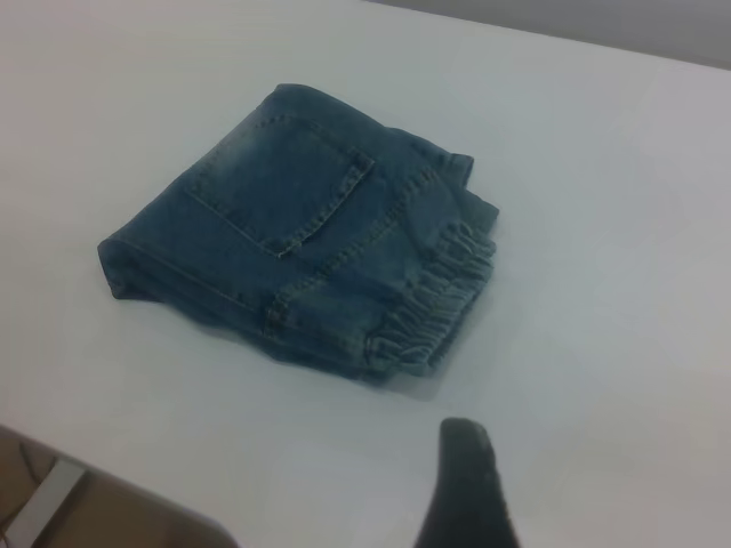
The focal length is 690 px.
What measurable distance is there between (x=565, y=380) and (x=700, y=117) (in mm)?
301

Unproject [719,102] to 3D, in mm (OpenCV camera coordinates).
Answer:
(318, -158, 621)

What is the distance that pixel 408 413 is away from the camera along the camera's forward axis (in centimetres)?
45.5

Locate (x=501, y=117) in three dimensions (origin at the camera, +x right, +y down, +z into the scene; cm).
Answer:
(12.7, -14.6, 62.2)

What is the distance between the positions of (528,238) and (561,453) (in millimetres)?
176

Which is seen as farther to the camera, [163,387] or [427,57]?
[427,57]

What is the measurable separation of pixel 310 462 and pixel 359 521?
0.157 ft

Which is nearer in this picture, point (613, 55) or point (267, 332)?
point (267, 332)

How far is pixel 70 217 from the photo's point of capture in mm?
580

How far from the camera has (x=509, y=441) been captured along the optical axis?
17.35 inches

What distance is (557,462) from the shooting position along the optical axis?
43.1 centimetres

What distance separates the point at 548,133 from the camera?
0.607 m

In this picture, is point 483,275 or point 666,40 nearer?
point 483,275

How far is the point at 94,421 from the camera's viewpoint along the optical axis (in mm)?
463

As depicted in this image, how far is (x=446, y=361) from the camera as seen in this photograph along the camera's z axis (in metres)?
0.476

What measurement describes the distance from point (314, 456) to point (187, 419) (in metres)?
0.090

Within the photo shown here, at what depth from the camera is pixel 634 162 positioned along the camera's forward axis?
0.581 metres
